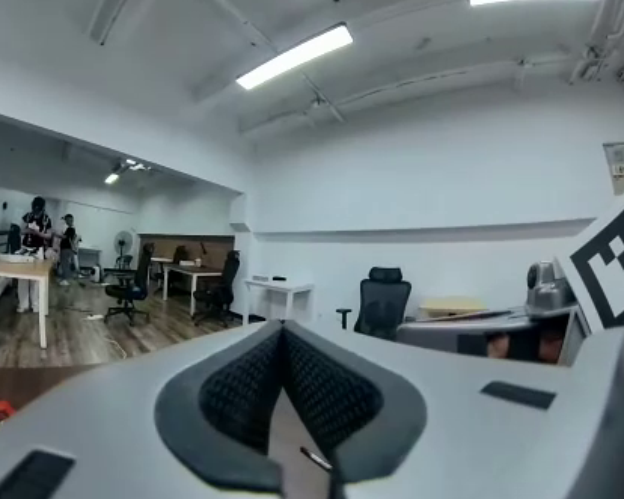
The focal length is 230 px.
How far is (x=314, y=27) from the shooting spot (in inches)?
62.69

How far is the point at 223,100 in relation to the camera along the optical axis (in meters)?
2.585

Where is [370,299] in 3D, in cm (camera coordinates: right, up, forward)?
(57.2, -49.3, 225.8)

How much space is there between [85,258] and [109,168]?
2.356 meters

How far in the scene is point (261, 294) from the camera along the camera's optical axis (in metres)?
3.468

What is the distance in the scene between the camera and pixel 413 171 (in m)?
2.392

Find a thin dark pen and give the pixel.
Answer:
(312,457)

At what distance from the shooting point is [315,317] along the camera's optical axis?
302.8 centimetres

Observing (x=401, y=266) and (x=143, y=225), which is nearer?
(x=401, y=266)

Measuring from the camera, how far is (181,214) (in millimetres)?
4535

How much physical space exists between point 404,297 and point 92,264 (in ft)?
21.308

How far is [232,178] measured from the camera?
312.4 cm

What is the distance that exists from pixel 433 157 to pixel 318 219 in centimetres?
154.9

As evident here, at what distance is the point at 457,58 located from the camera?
1.704 meters

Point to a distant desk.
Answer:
[20, 269]

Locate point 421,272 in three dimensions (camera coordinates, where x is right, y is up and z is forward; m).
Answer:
(1.198, -0.267, 2.455)

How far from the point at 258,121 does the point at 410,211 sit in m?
2.443

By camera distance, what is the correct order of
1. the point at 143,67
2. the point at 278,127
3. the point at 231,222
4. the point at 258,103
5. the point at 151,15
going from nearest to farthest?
the point at 151,15 < the point at 143,67 < the point at 258,103 < the point at 278,127 < the point at 231,222

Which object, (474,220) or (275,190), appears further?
(275,190)
